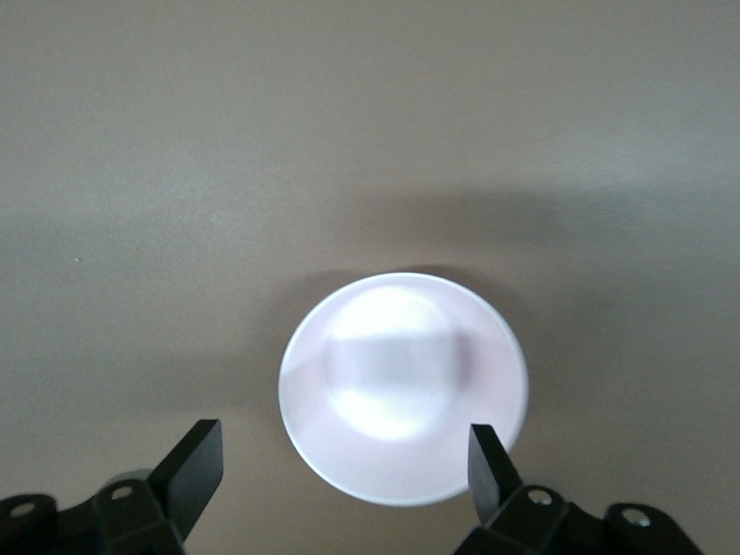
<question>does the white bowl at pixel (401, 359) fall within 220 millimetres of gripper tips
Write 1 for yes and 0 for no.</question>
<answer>1</answer>
